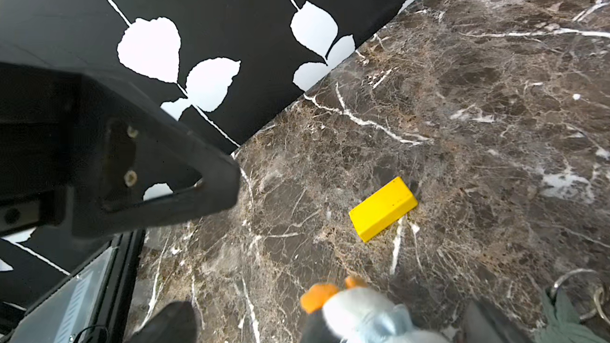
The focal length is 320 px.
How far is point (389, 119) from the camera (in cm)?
38.4
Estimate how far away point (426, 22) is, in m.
0.49
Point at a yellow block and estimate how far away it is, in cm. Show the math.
Position in the image: (383, 208)
Opposite edges: (355, 228), (408, 190)
Size in the image = √((408 - 355)² + (228 - 190)²) = 65 px
Actual size ≈ 5.8 cm
Distance = focal length · actual size / size in the image = 320 · 5.8 / 65 = 28.6 cm
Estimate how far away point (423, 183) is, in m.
0.30
